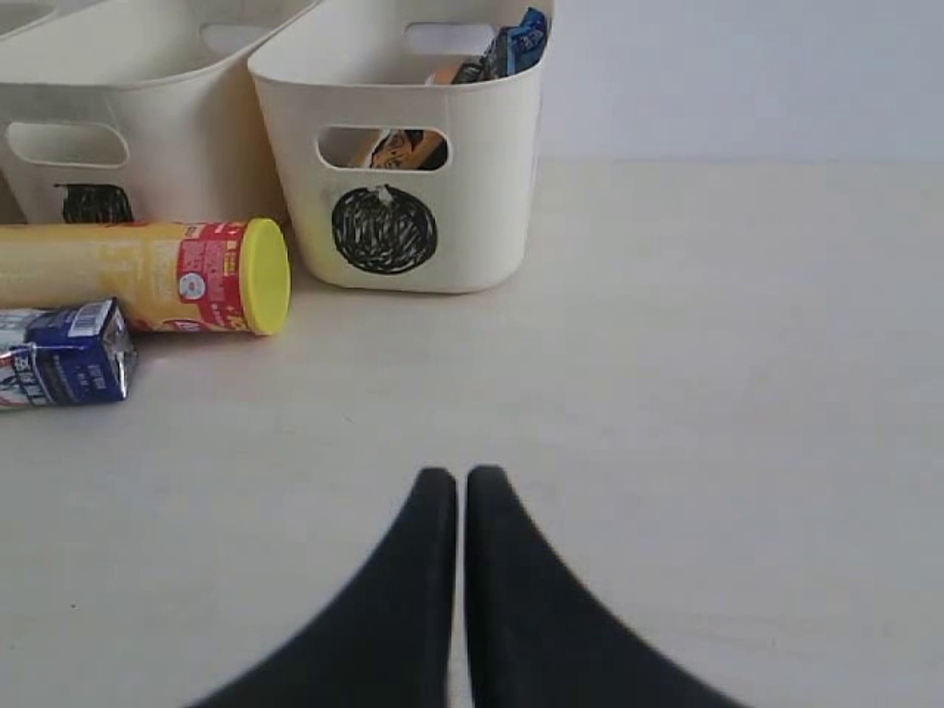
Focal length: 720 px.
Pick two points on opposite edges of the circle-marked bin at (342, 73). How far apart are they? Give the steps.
True span ≈ 16.1 cm
Edges: (273, 146), (536, 146)
Apparent span = 536 - 273 = 263 px
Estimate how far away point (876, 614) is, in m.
0.290
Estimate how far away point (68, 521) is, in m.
0.342
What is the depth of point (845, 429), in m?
0.373
